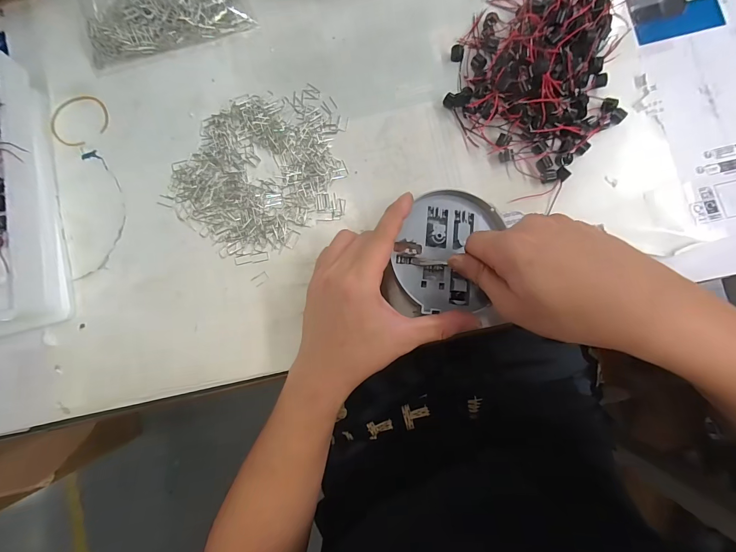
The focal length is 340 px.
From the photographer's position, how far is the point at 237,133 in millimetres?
330

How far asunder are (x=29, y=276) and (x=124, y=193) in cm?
10.4

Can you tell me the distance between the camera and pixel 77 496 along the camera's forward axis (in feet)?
3.286

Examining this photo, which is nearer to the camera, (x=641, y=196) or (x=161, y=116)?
(x=641, y=196)

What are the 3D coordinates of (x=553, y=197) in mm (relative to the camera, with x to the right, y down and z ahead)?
(167, -70, 309)

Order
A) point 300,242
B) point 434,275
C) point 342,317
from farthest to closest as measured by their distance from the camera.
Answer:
point 300,242 → point 434,275 → point 342,317

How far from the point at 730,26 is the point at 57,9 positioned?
65.2 cm

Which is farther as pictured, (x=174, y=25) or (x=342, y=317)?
(x=174, y=25)

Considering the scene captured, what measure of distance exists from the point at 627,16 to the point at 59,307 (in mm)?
587

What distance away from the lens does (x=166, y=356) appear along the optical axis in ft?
1.029

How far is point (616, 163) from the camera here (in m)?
0.311

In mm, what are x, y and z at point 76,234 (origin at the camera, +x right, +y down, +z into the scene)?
(-283, -40, 333)

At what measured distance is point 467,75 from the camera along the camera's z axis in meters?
0.324

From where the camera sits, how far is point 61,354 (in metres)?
0.321

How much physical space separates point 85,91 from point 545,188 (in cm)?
45.7

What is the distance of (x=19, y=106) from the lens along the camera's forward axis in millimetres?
313

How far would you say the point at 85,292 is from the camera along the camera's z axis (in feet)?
1.057

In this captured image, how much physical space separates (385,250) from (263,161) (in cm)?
16.2

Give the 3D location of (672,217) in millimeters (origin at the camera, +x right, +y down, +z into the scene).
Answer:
(268, -52, 302)

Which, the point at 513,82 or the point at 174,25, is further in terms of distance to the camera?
the point at 174,25

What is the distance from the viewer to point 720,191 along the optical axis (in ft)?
0.990

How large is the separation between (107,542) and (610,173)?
155.8 cm

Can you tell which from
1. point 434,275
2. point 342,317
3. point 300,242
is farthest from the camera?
point 300,242
